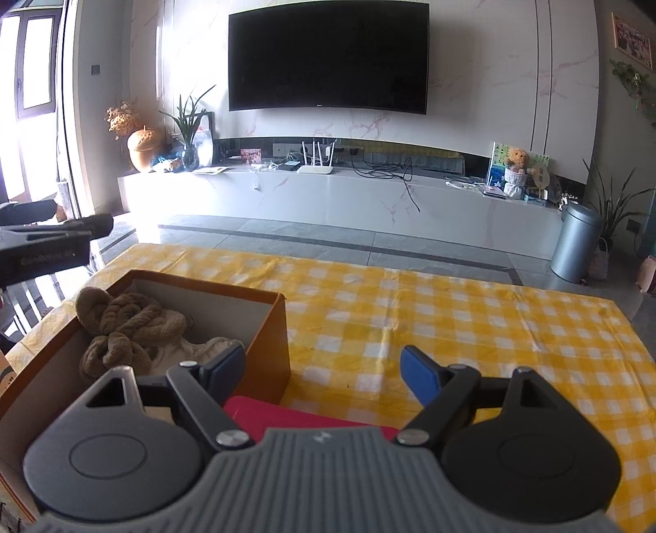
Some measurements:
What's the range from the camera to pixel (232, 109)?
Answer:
168 cm
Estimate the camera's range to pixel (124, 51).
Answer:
162 cm
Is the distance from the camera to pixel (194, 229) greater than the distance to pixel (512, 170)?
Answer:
yes
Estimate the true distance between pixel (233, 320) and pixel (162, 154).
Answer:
218 cm
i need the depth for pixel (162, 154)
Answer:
193 cm
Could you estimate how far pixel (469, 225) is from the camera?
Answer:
155 cm
